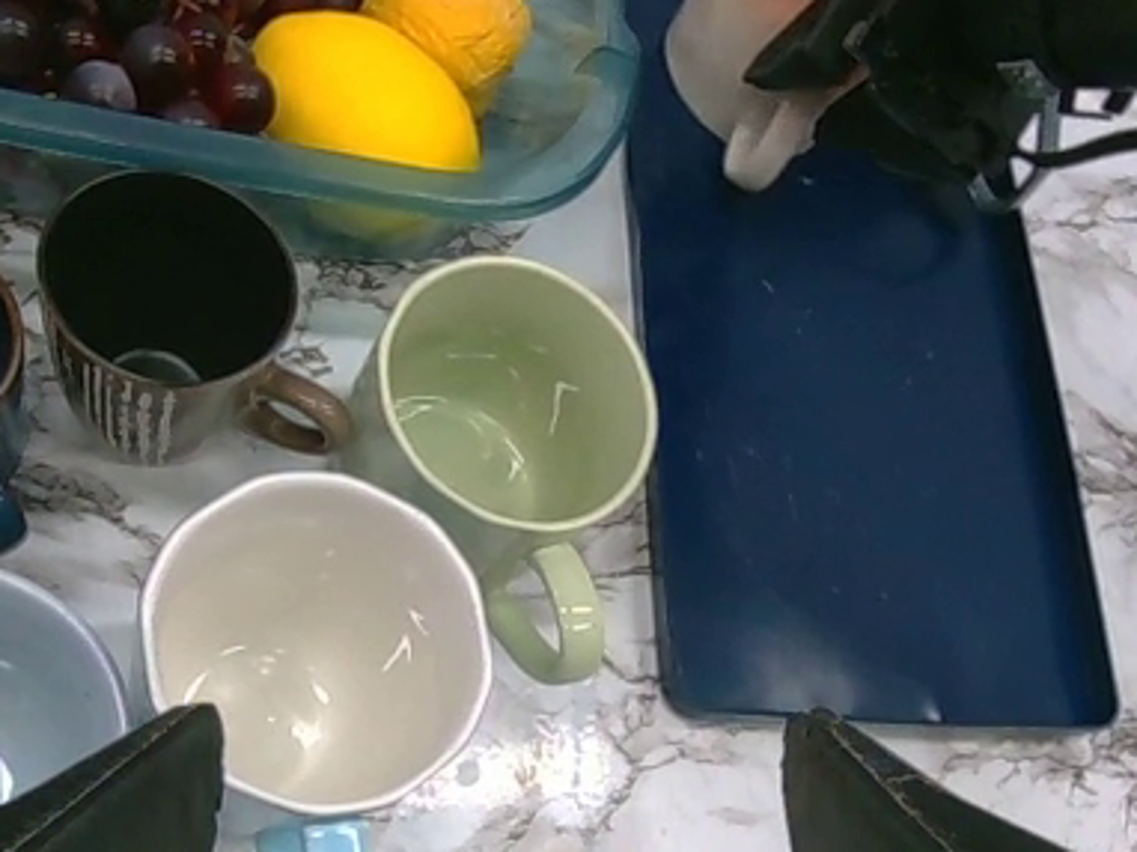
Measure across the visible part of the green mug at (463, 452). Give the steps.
True size: about 8.2 cm
Edge pixels: (359, 425), (633, 496)
Apparent size = sqrt((633 - 359)^2 + (496 - 425)^2) = 283 px
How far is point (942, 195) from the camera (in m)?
0.569
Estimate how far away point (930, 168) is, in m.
0.439
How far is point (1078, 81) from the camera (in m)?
0.352
